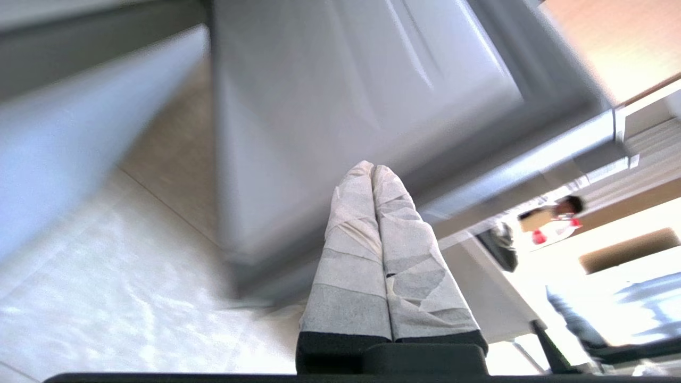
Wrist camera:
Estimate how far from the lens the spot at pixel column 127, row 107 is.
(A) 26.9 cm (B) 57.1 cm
B
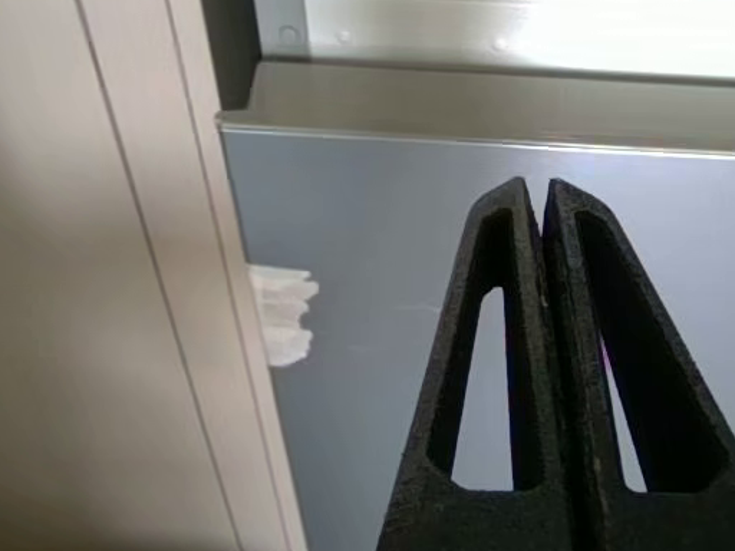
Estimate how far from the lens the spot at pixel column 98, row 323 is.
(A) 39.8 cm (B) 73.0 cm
B
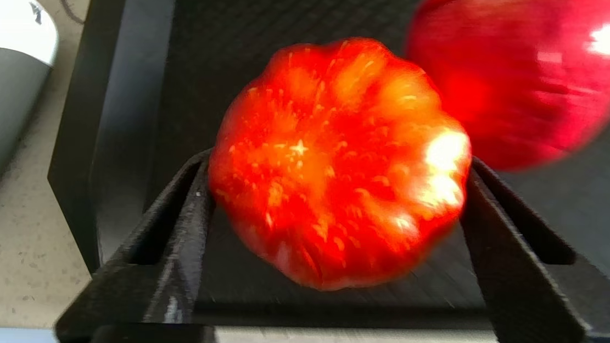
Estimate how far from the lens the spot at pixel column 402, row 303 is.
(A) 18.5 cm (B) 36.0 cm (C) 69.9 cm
A
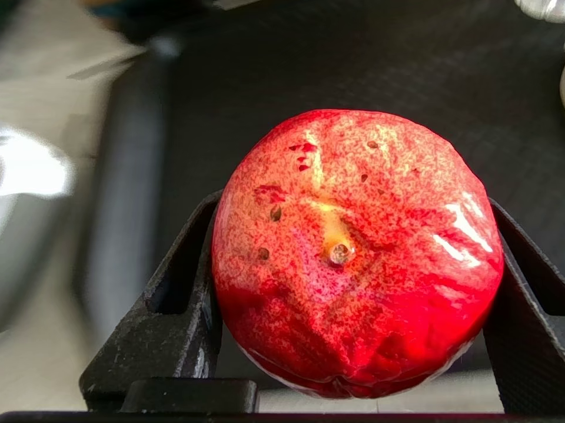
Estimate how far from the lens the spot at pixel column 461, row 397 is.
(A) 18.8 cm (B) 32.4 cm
A
